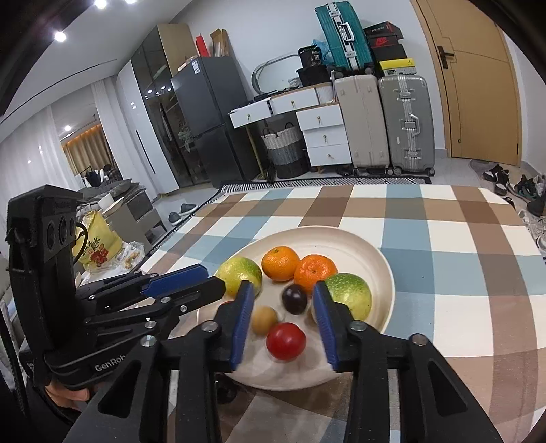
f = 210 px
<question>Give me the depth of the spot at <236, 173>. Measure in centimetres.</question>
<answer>Approx. 269 cm</answer>
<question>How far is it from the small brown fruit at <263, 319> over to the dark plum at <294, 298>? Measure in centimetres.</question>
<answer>Approx. 4 cm</answer>
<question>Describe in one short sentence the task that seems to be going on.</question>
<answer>Someone seems to be using a gripper to pick up or place fruit at a plate on a table.</answer>
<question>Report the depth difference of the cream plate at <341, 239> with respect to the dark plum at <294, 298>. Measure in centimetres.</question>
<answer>Approx. 6 cm</answer>
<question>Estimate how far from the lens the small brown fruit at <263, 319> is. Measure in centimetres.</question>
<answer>Approx. 19 cm</answer>
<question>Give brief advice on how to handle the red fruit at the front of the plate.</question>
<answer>Grip it gently around its sides to avoid bruising.</answer>
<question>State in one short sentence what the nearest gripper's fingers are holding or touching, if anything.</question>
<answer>The fingers are open and don't appear to be holding anything.</answer>
